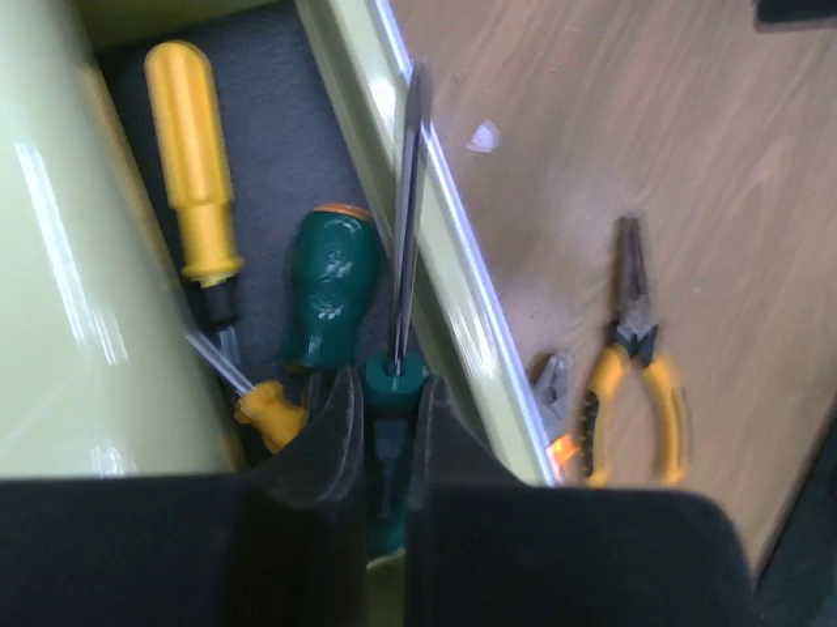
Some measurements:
Suppose a straight sweep across the picture passes the green-handled screwdriver at (394,378) and then the yellow-handled screwdriver at (178,72). Does it end on the right or left side? Answer: left
If the gripper pushed the yellow-handled screwdriver at (178,72) sideways away from itself, which way would the yellow-handled screwdriver at (178,72) slide, left or right, from the camera's view? Answer: left
If this image loads line by line from the bottom up, which of the green-handled screwdriver at (394,378) or the yellow-handled screwdriver at (178,72) appears on screen first? Answer: the green-handled screwdriver
